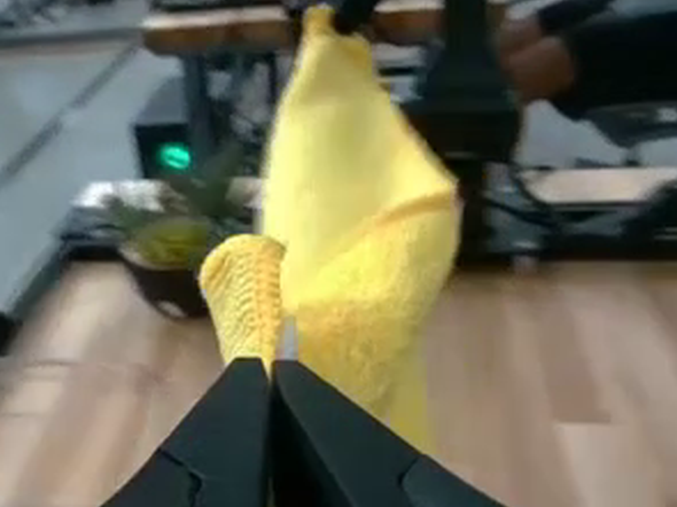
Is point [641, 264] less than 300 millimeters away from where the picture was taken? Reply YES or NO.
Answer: NO
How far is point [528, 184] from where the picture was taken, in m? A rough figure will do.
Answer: 0.73 meters
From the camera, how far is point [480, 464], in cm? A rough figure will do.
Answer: 46 centimeters
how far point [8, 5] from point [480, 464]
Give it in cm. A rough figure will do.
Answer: 539 centimeters
